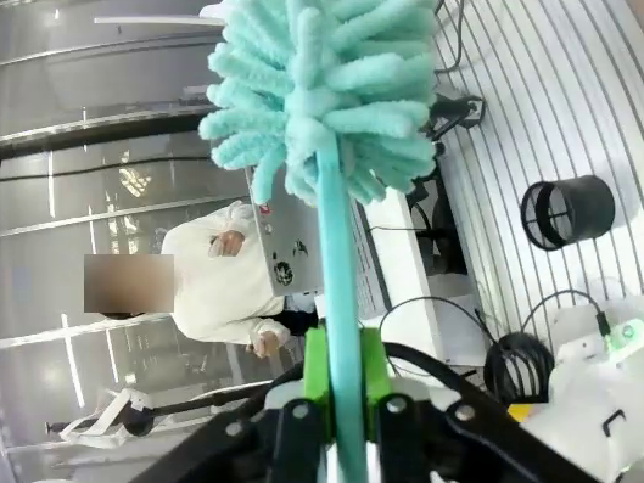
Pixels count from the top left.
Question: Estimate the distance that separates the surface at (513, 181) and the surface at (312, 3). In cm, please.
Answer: 55.2 centimeters

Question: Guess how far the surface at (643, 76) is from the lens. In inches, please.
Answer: 14.7 inches

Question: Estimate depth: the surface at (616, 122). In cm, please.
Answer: 42.6 centimeters

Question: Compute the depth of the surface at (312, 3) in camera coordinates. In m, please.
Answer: 0.148 meters

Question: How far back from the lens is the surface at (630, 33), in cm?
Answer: 37.5 centimeters

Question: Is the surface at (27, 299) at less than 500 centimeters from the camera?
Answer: Yep

